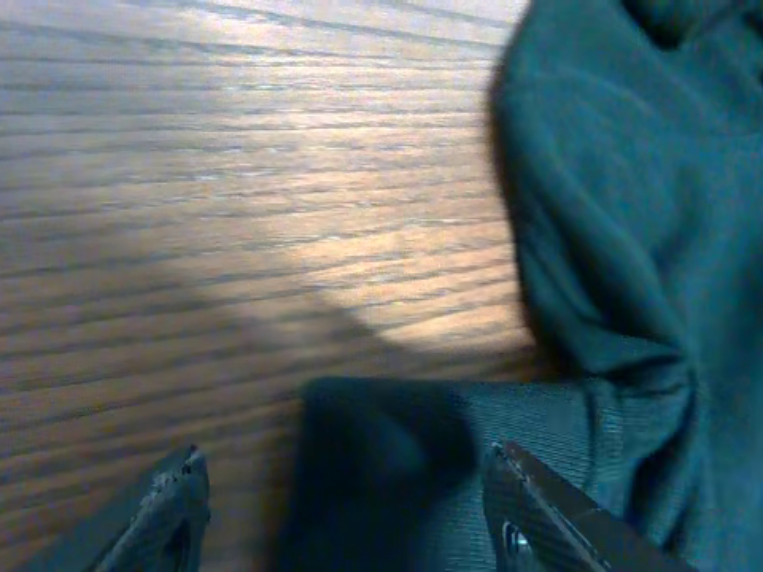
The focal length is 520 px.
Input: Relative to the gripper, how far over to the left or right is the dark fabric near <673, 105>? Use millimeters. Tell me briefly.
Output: 120 mm right, more or less.
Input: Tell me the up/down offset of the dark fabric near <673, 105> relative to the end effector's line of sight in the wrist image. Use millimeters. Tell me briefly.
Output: Moving 49 mm up aligns it.
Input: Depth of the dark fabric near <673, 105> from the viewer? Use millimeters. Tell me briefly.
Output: About 188 mm from the camera.
